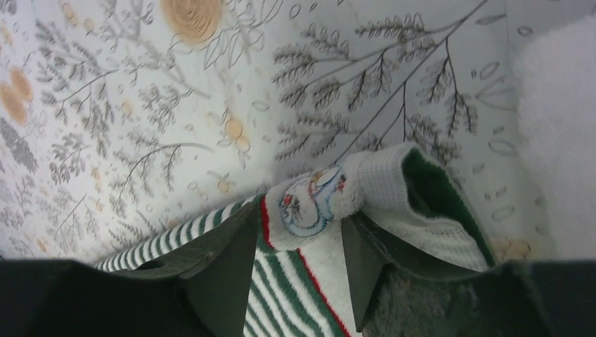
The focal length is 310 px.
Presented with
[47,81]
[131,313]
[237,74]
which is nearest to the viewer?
[131,313]

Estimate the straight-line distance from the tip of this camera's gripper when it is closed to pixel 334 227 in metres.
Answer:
0.02

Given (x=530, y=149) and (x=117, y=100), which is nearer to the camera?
(x=530, y=149)

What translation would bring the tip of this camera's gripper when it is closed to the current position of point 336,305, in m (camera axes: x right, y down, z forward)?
(0.022, 0.061, 0.030)

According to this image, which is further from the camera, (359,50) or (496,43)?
(359,50)

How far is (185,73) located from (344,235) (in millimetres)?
124

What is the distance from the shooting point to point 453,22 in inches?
4.05

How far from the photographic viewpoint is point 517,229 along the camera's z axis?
120mm

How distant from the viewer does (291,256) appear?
0.18m

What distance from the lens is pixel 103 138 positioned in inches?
9.39

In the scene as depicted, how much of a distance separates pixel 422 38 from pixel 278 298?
0.542ft

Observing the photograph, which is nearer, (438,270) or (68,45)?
(438,270)

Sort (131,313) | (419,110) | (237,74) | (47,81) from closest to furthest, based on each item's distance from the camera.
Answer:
(131,313), (419,110), (237,74), (47,81)

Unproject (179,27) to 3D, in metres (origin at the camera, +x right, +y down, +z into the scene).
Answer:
(-0.064, -0.076, 0.159)

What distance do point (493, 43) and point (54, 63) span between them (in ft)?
0.94

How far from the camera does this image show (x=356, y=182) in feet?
0.40

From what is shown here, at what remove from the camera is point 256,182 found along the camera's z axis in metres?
0.18

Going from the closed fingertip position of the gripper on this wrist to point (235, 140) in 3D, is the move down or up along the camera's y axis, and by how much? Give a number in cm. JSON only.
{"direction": "up", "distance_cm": 3.6}

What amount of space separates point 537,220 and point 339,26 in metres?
0.11

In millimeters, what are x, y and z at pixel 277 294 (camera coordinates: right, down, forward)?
(-15, 78, 194)

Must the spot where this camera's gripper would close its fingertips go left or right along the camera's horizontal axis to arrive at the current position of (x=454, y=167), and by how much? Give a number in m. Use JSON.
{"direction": "right", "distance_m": 0.063}

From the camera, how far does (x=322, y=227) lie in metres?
0.13

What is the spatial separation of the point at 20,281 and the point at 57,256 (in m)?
0.50

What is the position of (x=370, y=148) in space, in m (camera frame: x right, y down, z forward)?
(0.031, -0.011, 0.136)

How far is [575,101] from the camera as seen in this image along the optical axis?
0.220ft

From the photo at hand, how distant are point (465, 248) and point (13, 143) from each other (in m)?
0.44

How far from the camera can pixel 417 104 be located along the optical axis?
11.9cm
